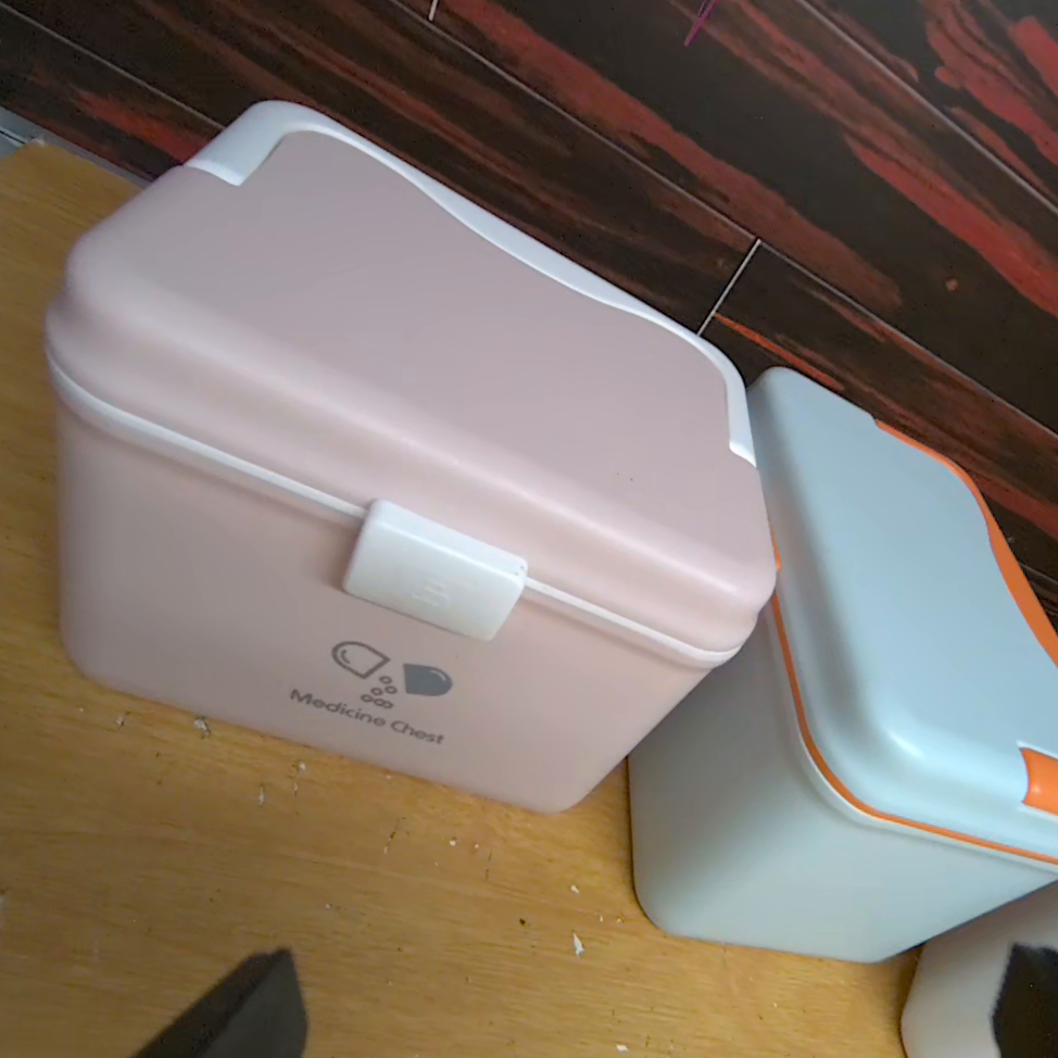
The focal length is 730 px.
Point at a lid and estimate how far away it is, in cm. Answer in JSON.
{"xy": [954, 727], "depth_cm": 24.1}
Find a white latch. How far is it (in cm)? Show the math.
Position in the image: (426, 569)
Endpoints: (357, 543), (515, 603)
Size in the image = √((515 − 357)² + (603 − 543)²) = 169 px
Physical size ≈ 4.7 cm
Depth = focal length × physical size / size in the image = 730 × 4.7 / 169 = 20.3 cm
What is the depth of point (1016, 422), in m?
0.58
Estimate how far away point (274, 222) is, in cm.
21.3
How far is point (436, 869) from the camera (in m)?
0.29
